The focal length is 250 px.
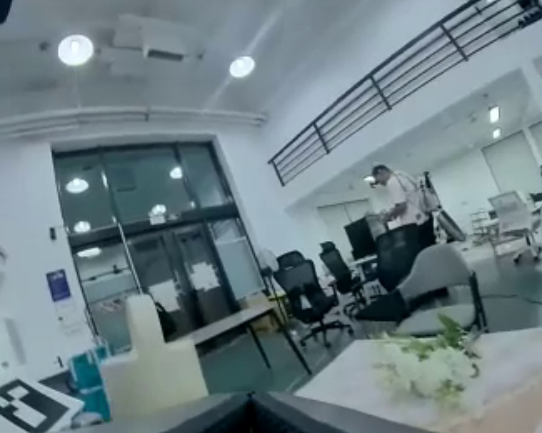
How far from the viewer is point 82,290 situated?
3187mm

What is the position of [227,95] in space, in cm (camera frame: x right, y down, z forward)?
(-96.1, -282.9, 573.2)

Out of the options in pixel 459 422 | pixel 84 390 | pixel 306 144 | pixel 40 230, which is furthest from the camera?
pixel 306 144

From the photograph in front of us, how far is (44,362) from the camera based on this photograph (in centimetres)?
232.3

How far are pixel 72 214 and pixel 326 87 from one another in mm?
5395

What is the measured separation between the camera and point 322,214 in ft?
22.937

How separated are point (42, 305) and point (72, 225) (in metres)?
1.434

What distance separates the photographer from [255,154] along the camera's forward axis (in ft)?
21.168

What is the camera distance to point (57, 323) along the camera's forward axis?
8.825 ft

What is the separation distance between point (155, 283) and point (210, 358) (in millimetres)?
1615

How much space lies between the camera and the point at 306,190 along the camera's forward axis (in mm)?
5739

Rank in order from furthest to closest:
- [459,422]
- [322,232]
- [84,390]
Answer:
[322,232]
[84,390]
[459,422]

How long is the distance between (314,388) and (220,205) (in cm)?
525.6

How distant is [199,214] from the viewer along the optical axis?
16.813 ft

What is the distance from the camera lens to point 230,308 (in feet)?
15.178

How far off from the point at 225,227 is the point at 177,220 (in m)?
1.083

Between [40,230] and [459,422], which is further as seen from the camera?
[40,230]

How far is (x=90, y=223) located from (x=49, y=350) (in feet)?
7.146

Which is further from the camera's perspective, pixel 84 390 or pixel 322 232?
pixel 322 232

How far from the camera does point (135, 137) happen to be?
15.677 ft

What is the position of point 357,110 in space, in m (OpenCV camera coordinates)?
(1.626, -2.027, 4.673)

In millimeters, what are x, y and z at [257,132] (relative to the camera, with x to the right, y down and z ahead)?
(-341, -2275, 6829)

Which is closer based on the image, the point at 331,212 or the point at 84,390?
the point at 84,390
